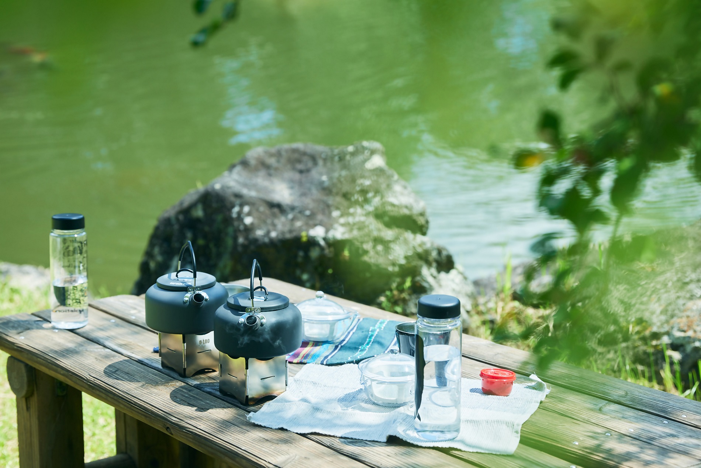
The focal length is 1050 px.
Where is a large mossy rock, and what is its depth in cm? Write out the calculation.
Position in the image: (310, 226)
Edges: (162, 214), (451, 257)
Apparent span = √((451 - 162)² + (257 - 214)²) = 292 px
Actual span ≈ 82.1 cm
Distance = focal length · actual span / apparent span = 1050 · 82.1 / 292 = 295.2 cm
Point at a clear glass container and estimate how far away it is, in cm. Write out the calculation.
Position in the image: (438, 376)
Edges: (437, 295), (437, 439)
Apparent span = 439 - 295 = 144 px
Actual span ≈ 19.9 cm
Distance = focal length · actual span / apparent span = 1050 · 19.9 / 144 = 145.1 cm
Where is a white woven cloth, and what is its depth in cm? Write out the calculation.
Position in the image: (378, 423)
Edges: (248, 415), (525, 419)
Apparent span = √((525 - 248)² + (419 - 415)²) = 277 px
Actual span ≈ 40.0 cm
Distance = focal length · actual span / apparent span = 1050 · 40.0 / 277 = 151.6 cm
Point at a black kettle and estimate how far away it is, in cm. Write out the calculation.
Position in the image: (258, 323)
Edges: (214, 325), (301, 321)
Apparent span = √((301 - 214)² + (325 - 321)²) = 87 px
Actual span ≈ 12.6 cm
Distance = focal length · actual span / apparent span = 1050 · 12.6 / 87 = 152.1 cm
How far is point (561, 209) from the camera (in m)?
0.849
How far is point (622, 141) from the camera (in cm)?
85.1
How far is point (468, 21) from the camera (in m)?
0.932
